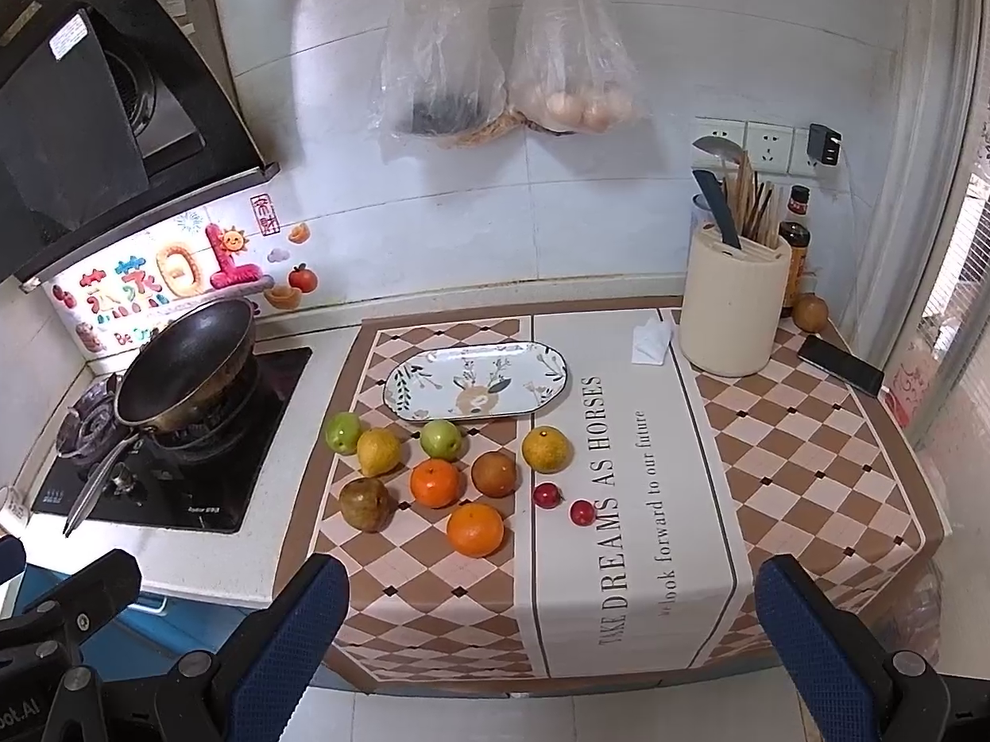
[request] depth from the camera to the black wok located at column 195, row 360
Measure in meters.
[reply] Close to 0.732 meters.
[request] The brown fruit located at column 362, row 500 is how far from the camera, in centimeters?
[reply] Roughly 54.0 centimeters.
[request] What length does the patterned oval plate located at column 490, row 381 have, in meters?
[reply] It comes to about 0.280 meters.
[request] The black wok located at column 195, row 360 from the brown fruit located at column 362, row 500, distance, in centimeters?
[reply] Roughly 52.1 centimeters in a straight line.
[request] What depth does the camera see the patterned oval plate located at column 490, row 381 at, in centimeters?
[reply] Maybe 73.6 centimeters.
